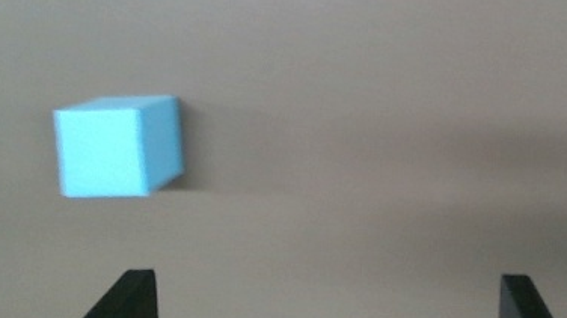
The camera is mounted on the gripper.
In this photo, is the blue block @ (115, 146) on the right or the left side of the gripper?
left

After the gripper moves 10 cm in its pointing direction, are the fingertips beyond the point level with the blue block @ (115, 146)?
nope

